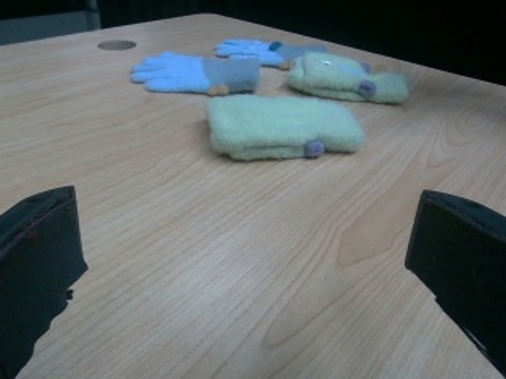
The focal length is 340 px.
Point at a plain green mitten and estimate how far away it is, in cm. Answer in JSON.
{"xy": [283, 125], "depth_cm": 23.9}
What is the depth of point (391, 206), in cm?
20.4
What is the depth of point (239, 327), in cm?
13.8
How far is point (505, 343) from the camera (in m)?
0.07
